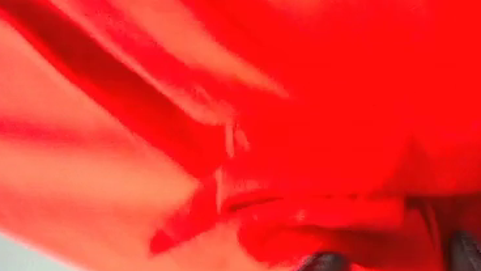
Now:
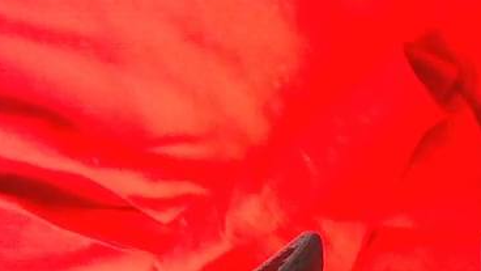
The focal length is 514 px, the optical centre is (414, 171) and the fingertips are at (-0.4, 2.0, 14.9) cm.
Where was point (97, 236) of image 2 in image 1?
[124, 119]
